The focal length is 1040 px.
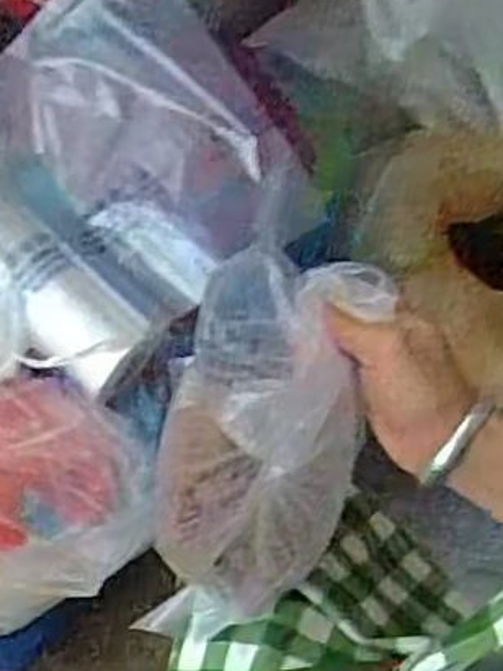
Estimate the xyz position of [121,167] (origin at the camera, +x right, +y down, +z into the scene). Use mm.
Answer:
(-98, -123, 797)

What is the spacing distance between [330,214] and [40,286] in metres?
0.23

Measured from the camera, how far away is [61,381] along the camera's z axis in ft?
2.52

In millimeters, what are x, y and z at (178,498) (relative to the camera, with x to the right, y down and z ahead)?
(-44, 100, 629)

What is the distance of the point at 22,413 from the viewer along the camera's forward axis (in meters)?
0.75

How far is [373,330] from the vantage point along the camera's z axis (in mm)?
530

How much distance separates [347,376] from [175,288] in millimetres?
285

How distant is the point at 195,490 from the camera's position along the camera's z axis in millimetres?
624

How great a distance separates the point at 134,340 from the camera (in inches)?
29.86

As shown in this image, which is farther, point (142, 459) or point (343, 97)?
point (343, 97)

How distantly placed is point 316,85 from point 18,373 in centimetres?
33.5

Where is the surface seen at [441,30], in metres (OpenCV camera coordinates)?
(0.149, -0.238, 0.898)

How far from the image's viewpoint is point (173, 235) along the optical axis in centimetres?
78.2

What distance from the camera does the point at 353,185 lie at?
2.761 feet

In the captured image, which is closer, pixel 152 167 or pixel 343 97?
pixel 152 167

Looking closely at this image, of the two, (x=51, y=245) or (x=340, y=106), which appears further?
(x=340, y=106)

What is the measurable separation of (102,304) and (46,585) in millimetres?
219

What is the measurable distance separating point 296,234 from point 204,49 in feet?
0.49

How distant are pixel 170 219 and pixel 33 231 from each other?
10.4cm

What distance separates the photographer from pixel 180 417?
2.133 feet

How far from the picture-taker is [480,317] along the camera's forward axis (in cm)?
86.5
